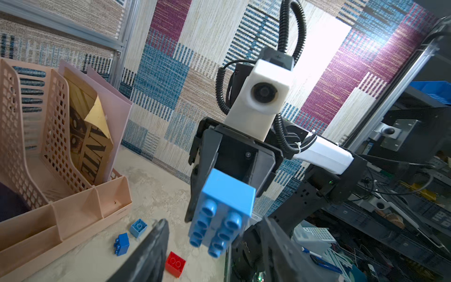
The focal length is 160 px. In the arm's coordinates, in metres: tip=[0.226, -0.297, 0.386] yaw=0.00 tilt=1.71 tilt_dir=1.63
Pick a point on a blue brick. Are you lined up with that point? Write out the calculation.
Blue brick: at (138, 227)
Spot straight below the gripper: below the picture
Gap right in the picture ≈ -0.087 m
Gap up in the picture ≈ 0.263 m
Picture right, in the arm's axes = (cos(yaw), sin(yaw)) = (cos(0.00), sin(0.00)) = (1.000, 0.000)
Picture up, in the arm's axes = (-sin(yaw), cos(yaw)) = (0.000, 1.000)
Move = gap right · picture right + gap up · picture up = -0.087 · (1.000, 0.000) + 0.263 · (0.000, 1.000) = (-0.087, 0.263) m
Target = tip + move = (0.226, -0.297) + (-0.087, 0.263) = (0.139, -0.034) m
Distance to move = √((-0.087)² + 0.263²) = 0.277 m
Lined up (within 0.02 m)? 0.277 ≥ 0.02, so no
